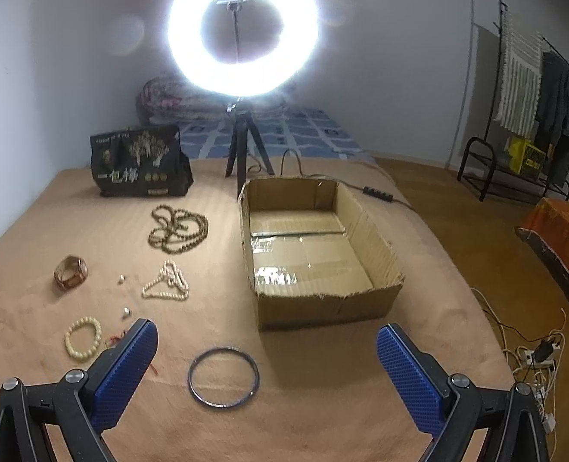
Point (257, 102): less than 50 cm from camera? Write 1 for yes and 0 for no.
0

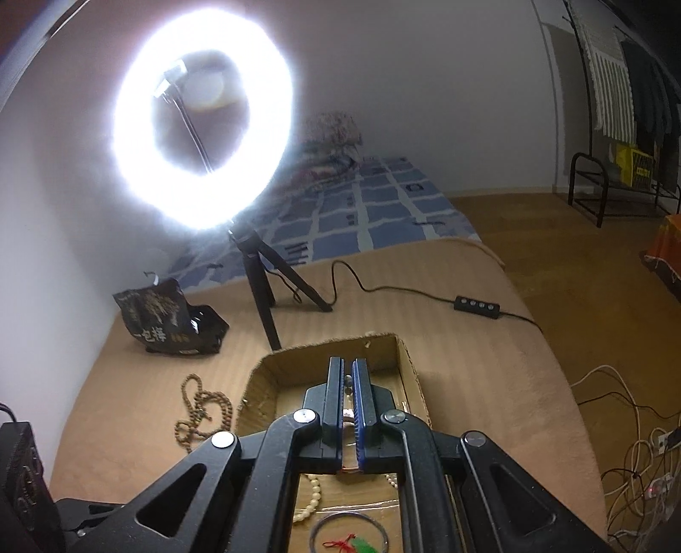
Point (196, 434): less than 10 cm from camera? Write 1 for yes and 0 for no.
0

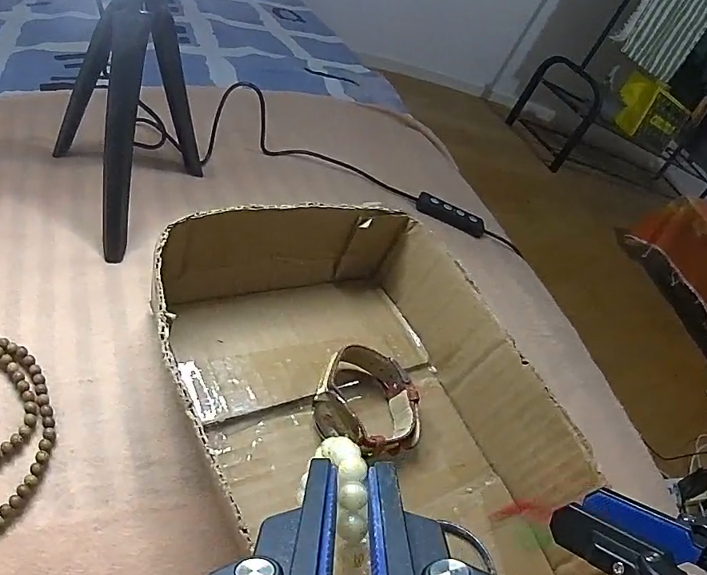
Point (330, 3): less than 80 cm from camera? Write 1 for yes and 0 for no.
0

